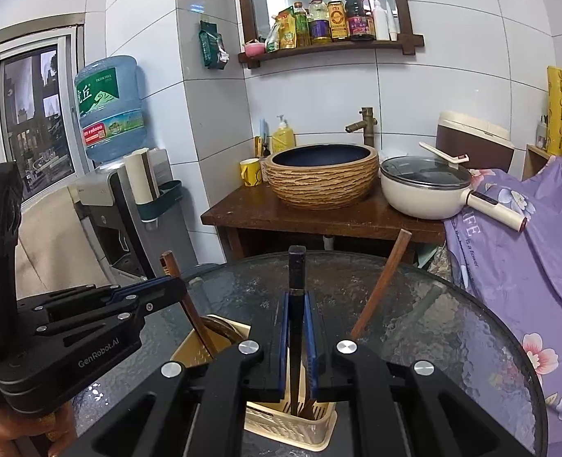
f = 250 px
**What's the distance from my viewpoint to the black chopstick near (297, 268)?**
11.5 cm.

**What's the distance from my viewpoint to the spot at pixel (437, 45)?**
64.2 cm.

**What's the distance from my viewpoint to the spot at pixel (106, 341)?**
7.8 cm.

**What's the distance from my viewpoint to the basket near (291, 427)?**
16.2 cm.

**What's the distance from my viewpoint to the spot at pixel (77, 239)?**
82.0 cm.

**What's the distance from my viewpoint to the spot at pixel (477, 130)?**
58.0 cm.

